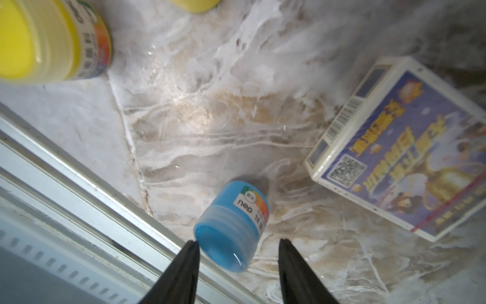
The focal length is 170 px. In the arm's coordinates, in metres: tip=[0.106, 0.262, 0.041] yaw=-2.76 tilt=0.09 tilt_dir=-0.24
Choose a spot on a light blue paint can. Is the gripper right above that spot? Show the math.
Light blue paint can: at (231, 224)
Spot straight below the gripper: (240, 248)
Offset right in the picture ≈ -0.005 m
Offset up in the picture ≈ 0.015 m
Picture right, in the arm's axes = (cos(yaw), sin(yaw)) = (cos(-2.76), sin(-2.76)) = (-0.928, -0.372)
Picture up, in the arm's axes = (-sin(yaw), cos(yaw)) = (0.372, -0.928)
Move = offset right × picture right + offset up × picture up = -0.005 × (-0.928, -0.372) + 0.015 × (0.372, -0.928) = (0.010, -0.012) m
Target = tip + move = (0.106, 0.262) + (0.010, -0.012) = (0.116, 0.250) m
Distance to move = √(0.010² + (-0.012)²) = 0.016 m
Lined up (within 0.02 m)? 0.016 < 0.02, so yes
